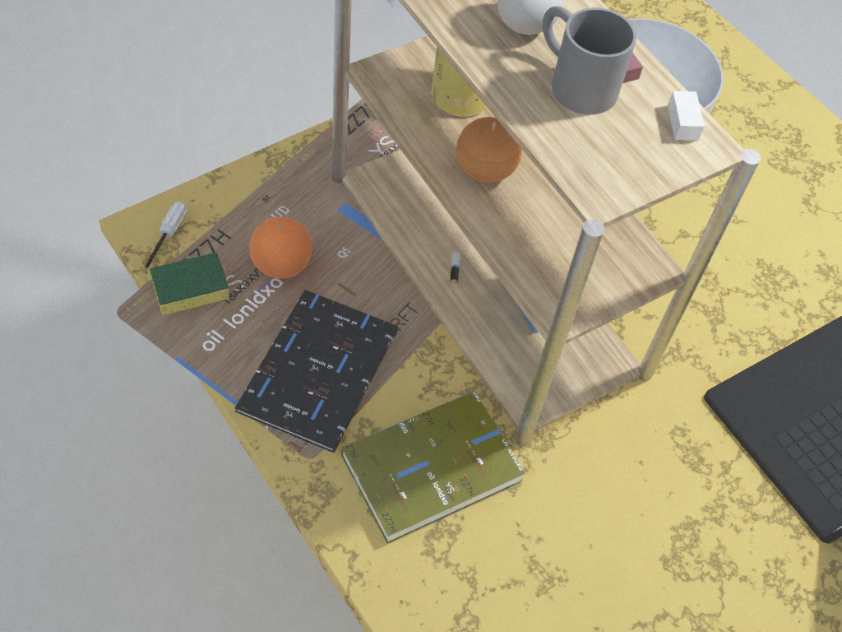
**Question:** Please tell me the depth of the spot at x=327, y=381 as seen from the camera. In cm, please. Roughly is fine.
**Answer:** Roughly 134 cm.

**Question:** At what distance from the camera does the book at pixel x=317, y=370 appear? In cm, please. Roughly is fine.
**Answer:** Roughly 135 cm.

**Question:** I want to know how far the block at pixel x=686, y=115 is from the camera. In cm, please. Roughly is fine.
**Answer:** Roughly 105 cm.

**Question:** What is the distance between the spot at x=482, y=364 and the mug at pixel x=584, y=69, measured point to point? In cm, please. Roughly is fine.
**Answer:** Roughly 46 cm.

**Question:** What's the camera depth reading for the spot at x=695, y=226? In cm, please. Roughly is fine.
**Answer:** Roughly 154 cm.

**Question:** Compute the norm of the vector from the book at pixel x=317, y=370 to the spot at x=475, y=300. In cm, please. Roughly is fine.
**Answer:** Roughly 23 cm.

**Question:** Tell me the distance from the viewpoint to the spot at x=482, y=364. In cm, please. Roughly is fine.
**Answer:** Roughly 138 cm.

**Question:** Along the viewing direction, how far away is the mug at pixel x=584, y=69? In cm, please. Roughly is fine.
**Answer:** Roughly 102 cm.

